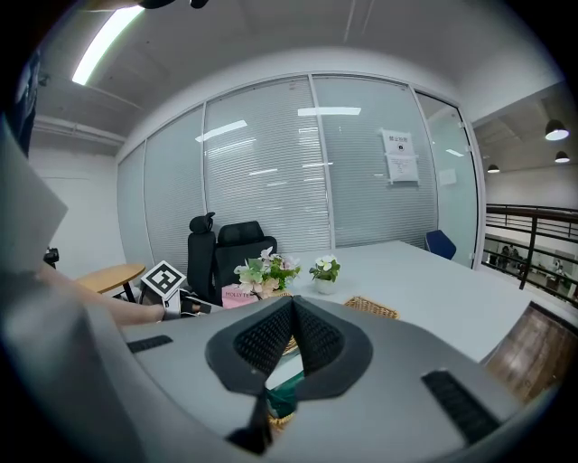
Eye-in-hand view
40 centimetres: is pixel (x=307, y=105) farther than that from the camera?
yes
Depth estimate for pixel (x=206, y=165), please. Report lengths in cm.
109.5 centimetres
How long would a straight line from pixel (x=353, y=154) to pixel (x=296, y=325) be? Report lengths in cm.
123.1 centimetres
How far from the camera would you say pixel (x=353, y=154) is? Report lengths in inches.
38.6 inches
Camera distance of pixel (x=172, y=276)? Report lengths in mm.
208 millimetres
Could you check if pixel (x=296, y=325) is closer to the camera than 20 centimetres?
yes
